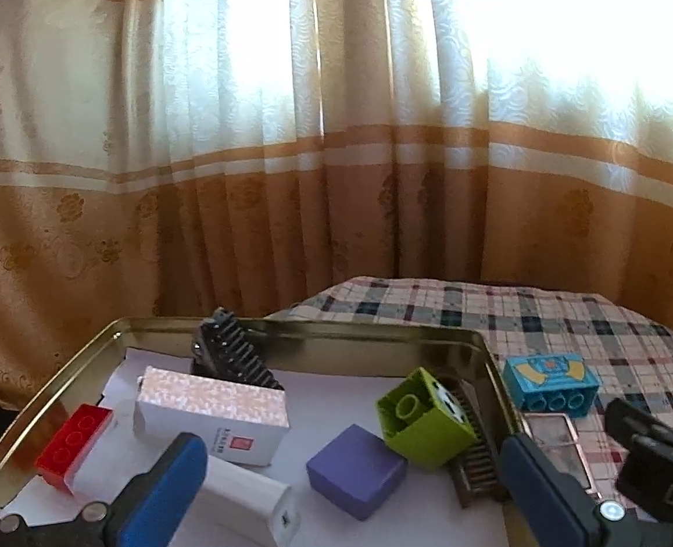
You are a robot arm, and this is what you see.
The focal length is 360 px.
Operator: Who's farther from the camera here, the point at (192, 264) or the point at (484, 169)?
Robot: the point at (192, 264)
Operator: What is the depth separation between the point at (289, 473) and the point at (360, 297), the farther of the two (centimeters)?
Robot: 20.0 centimeters
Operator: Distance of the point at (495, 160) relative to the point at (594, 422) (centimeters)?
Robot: 36.5 centimeters
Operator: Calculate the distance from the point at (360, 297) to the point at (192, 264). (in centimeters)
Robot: 85.3 centimeters
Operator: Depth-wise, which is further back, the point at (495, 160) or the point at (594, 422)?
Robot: the point at (495, 160)
